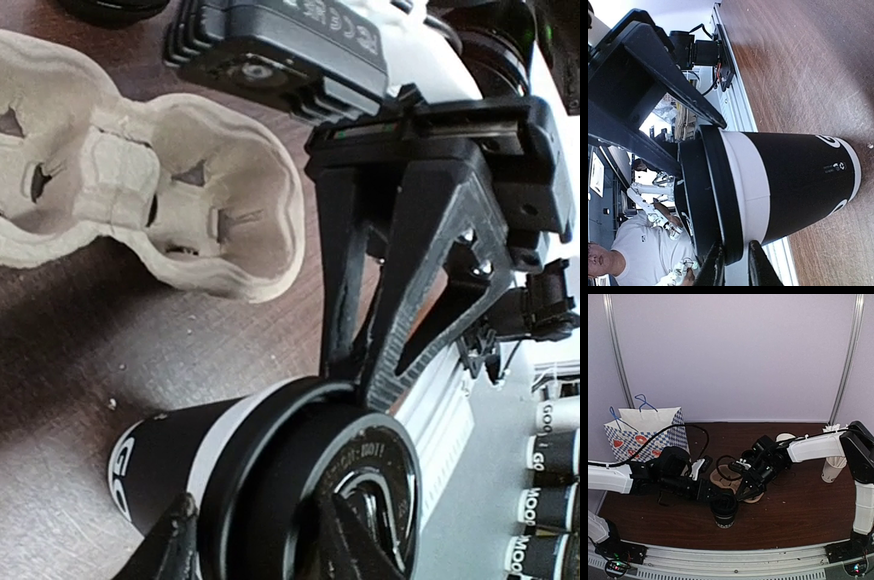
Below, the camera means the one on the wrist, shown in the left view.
The pulp two-cup carrier seen at (89,181): still ahead of the fingertips after they advance 0.2 metres in the direction they face?
=> no
Distance between end-effector fingertips and the lid seen at (323,485), in m?
=> It measures 0.02 metres.
Left or right of the claw is the pulp two-cup carrier seen at (89,181)?
=> Left!
